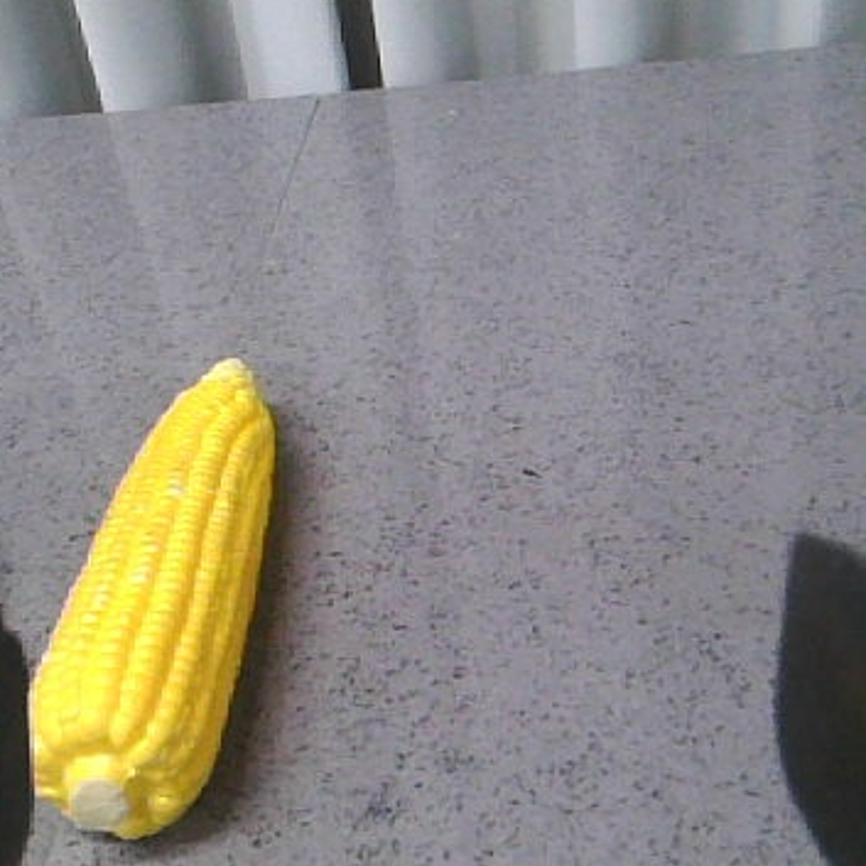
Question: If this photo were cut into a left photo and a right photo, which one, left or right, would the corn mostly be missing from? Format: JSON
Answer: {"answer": "right"}

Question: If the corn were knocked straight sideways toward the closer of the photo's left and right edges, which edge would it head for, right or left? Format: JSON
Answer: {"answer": "left"}

